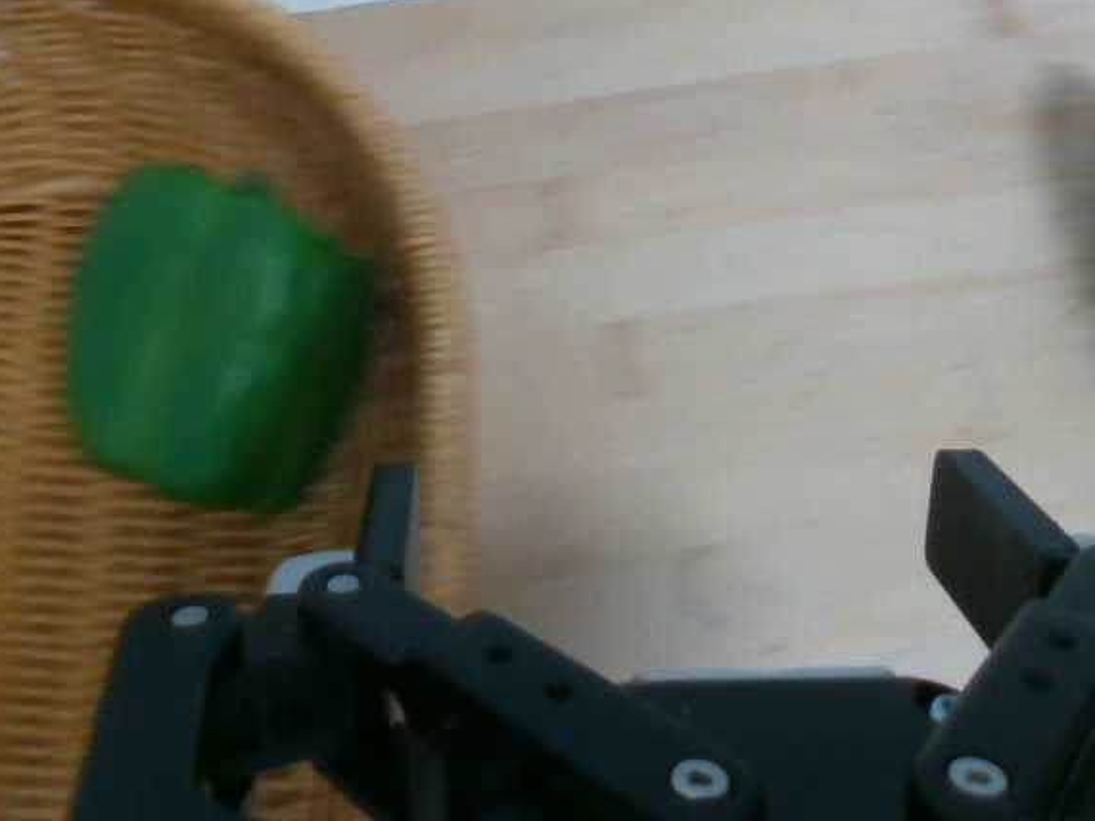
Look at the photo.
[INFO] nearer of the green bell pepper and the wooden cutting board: the green bell pepper
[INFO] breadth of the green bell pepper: 75 mm
